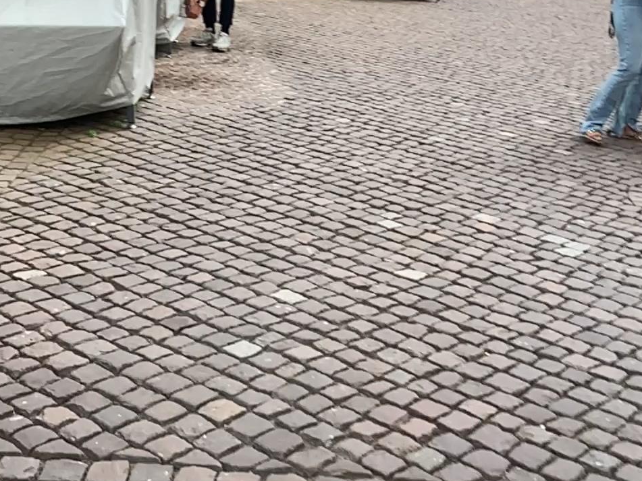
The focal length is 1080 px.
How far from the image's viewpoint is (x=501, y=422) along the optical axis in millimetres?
3007

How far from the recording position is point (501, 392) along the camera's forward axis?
3.20 metres

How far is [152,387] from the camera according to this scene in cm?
307

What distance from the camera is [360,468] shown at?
8.93 feet

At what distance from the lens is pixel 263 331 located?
3495mm

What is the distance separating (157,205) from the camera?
4722 millimetres

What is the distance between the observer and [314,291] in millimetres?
3871

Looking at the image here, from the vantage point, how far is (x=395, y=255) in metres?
4.31
